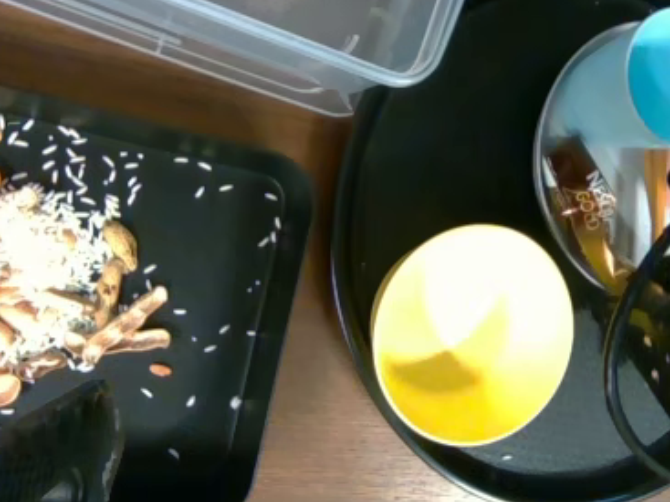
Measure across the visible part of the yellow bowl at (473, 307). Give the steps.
Actual size ≈ 12.0 cm
Edges: (472, 225), (472, 444)
Size in pixels = 444 - 225 = 219 px
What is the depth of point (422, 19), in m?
0.271
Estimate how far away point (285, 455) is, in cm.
33.9
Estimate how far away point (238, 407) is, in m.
0.326
